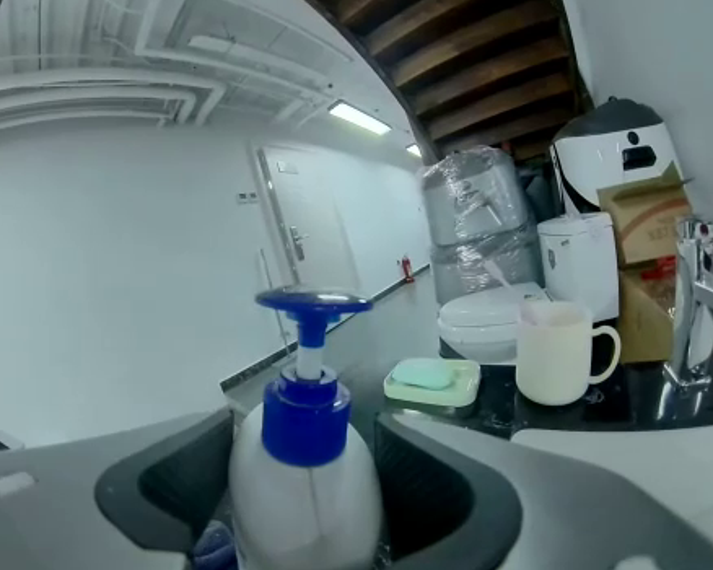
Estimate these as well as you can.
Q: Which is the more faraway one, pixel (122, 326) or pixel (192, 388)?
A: Pixel (192, 388)
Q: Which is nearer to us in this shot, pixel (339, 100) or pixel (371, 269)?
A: Pixel (339, 100)
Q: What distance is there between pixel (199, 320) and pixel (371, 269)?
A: 2.34 m
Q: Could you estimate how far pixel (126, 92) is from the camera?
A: 0.94 m
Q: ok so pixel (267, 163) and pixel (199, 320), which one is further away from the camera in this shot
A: Pixel (267, 163)
